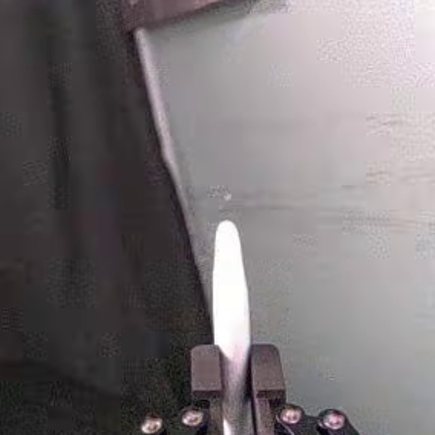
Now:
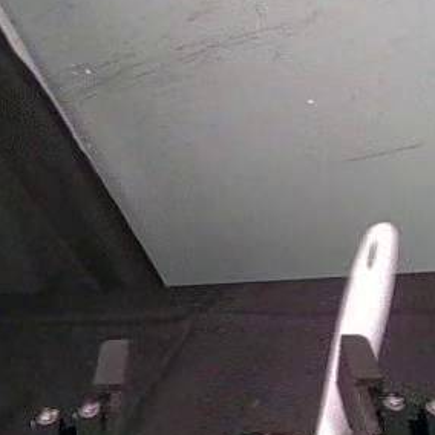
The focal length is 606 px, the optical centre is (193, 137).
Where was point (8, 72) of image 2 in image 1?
[154, 174]
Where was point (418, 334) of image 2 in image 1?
out of view
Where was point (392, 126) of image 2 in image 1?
out of view
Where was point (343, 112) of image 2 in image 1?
out of view
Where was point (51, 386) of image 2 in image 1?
out of view
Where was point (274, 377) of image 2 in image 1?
out of view
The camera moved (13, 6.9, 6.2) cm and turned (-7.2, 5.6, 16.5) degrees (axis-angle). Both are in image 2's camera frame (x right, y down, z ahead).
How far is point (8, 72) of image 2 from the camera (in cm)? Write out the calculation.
Same point in image 1: (154, 174)
Lens distortion: small
Corrected for the turn = (154, 174) rotated by (7.2, -5.6, -16.5) degrees = (96, 117)
Parallax in x = 96 - 8 = 88 px
Pixels from centre = 96 - 193 = -97 px
Depth = (focal length × move right - pixels from centre × move ahead) / parallax = (606 × 13 - (-97) × 6.2) / 88 = (7878 - (-601.4)) / 88 = 8479.4 / 88 = 96.4 cm
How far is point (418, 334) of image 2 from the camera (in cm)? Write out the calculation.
Same point in image 1: out of view, so can't triangulate
Depth ≈ 37.5 cm
